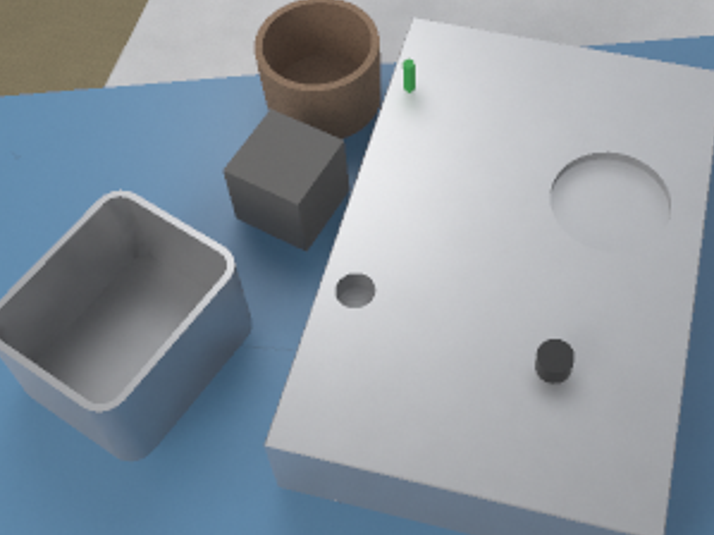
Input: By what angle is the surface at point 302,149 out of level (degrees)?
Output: 0
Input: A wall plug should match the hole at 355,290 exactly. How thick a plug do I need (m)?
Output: 0.013
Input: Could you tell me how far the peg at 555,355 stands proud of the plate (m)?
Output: 0.008
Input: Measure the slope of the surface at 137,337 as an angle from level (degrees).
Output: 0
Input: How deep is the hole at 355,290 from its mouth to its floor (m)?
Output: 0.009
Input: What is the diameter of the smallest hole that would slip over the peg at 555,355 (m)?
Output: 0.012
